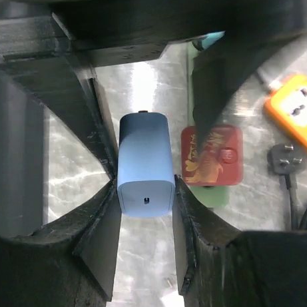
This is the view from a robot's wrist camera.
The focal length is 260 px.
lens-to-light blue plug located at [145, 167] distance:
12cm
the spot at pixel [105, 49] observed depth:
11cm
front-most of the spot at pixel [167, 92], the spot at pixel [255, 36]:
the spot at pixel [255, 36]
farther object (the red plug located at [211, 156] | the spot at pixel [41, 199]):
the spot at pixel [41, 199]
